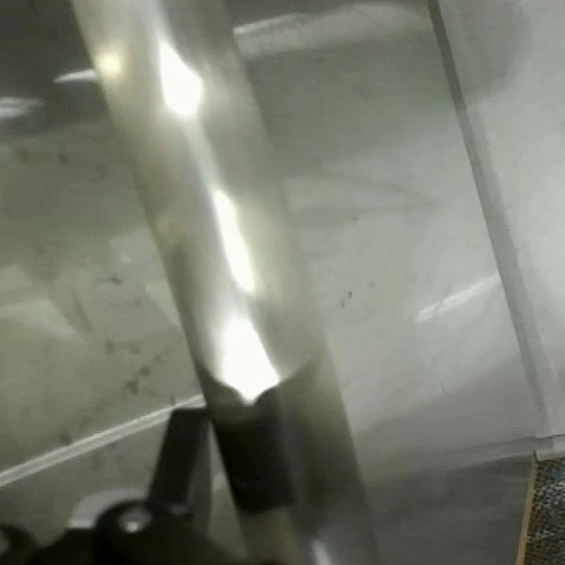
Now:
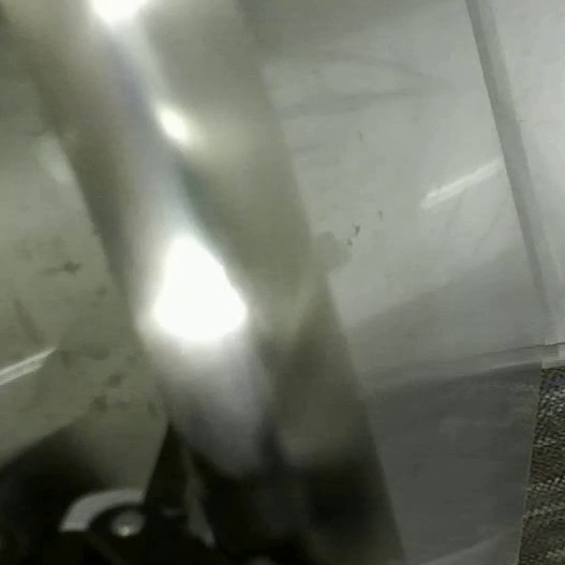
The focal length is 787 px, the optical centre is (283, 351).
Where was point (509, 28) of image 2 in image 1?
[498, 143]
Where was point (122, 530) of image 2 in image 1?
on the gripper
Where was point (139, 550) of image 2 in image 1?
on the gripper
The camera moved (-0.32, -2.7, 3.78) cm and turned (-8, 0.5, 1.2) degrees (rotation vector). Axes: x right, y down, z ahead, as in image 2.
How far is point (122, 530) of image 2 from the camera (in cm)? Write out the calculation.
Same point in image 1: it moves with the camera, so can't triangulate
Depth: about 11.4 cm
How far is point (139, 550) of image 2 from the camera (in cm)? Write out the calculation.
Same point in image 1: it moves with the camera, so can't triangulate
Depth: about 11.0 cm
